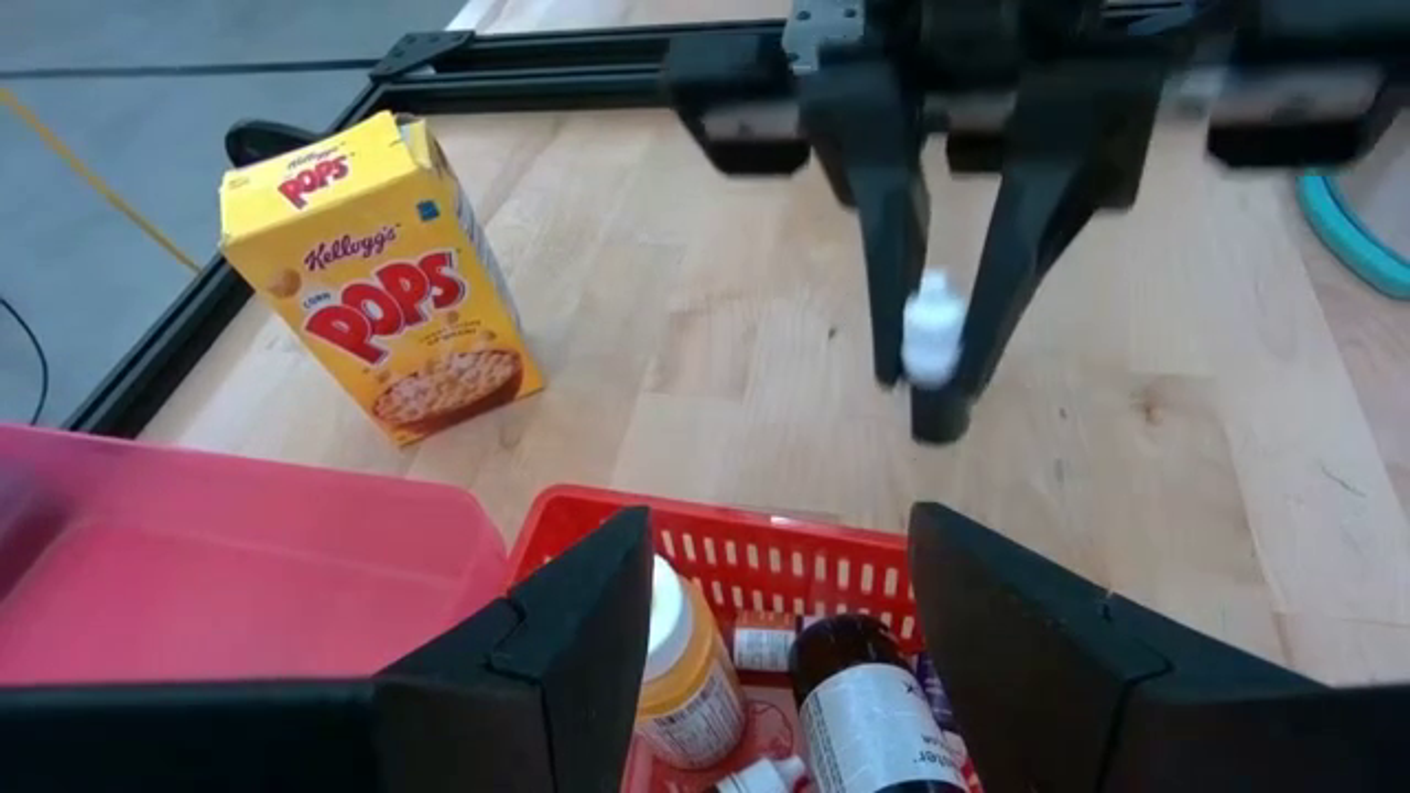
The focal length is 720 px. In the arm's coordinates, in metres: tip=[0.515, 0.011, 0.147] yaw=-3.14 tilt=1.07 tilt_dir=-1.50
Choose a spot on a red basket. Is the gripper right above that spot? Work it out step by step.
Red basket: pixel (772, 562)
Spot straight below the gripper: (801, 733)
Gap right in the image ≈ -0.005 m
Gap up in the image ≈ 0.049 m
Image right, in the arm's axes = (cos(yaw), sin(yaw)) = (cos(-3.14), sin(-3.14)) = (-1.000, -0.002)
Image up, in the arm's axes = (-sin(yaw), cos(yaw)) = (0.002, -1.000)
Move = gap right · image right + gap up · image up = -0.005 · (-1.000, -0.002) + 0.049 · (0.002, -1.000) = (0.005, -0.049) m
Target = tip + move = (0.515, 0.011) + (0.005, -0.049) = (0.520, -0.038) m
Distance to move = √(0.005² + (-0.049)²) = 0.049 m
Lined up (within 0.02 m)? 0.049 ≥ 0.02, so no
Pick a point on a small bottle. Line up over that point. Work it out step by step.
Small bottle: pixel (877, 750)
Spot straight below the gripper: (801, 733)
Gap right in the image ≈ 0.018 m
Gap up in the image ≈ -0.008 m
Image right, in the arm's axes = (cos(yaw), sin(yaw)) = (cos(-3.14), sin(-3.14)) = (-1.000, -0.002)
Image up, in the arm's axes = (-sin(yaw), cos(yaw)) = (0.002, -1.000)
Move = gap right · image right + gap up · image up = 0.018 · (-1.000, -0.002) + (-0.008) · (0.002, -1.000) = (-0.018, 0.008) m
Target = tip + move = (0.515, 0.011) + (-0.018, 0.008) = (0.497, 0.019) m
Distance to move = √((-0.018)² + 0.008²) = 0.01970 m
Lined up already (within 0.02 m)? 0.01970 < 0.02, so yes
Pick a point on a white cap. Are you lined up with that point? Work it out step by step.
White cap: pixel (933, 320)
Spot straight below the gripper: (801, 733)
Gap right in the image ≈ 0.040 m
Gap up in the image ≈ 0.071 m
Image right, in the arm's axes = (cos(yaw), sin(yaw)) = (cos(-3.14), sin(-3.14)) = (-1.000, -0.002)
Image up, in the arm's axes = (-sin(yaw), cos(yaw)) = (0.002, -1.000)
Move = gap right · image right + gap up · image up = 0.040 · (-1.000, -0.002) + 0.071 · (0.002, -1.000) = (-0.040, -0.071) m
Target = tip + move = (0.515, 0.011) + (-0.040, -0.071) = (0.475, -0.060) m
Distance to move = √((-0.040)² + (-0.071)²) = 0.081 m
Lined up (within 0.02 m)? 0.081 ≥ 0.02, so no
